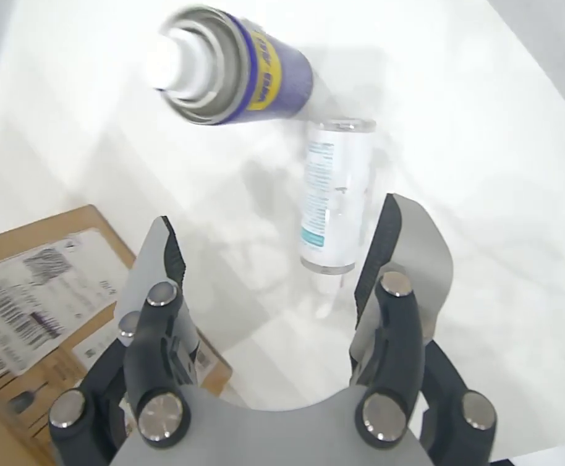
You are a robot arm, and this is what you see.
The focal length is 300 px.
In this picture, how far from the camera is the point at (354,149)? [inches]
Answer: About 6.0 in from the camera.
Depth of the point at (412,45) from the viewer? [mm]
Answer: 154 mm or so.
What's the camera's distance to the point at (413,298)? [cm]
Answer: Around 8.0 cm.
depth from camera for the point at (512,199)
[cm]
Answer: About 16.9 cm from the camera.
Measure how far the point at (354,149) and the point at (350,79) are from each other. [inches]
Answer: My estimate is 2.2 in.
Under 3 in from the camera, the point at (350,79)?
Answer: Nope
